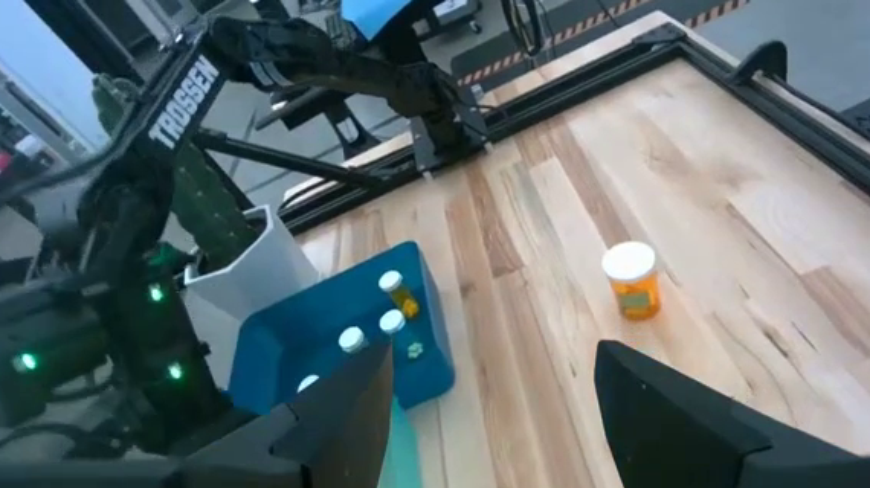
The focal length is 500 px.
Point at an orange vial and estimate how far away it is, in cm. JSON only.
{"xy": [629, 261], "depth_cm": 43.4}
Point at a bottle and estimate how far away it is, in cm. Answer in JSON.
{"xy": [391, 281], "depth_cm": 56.4}
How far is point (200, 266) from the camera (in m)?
0.644
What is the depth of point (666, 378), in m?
0.083
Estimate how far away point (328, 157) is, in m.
3.168
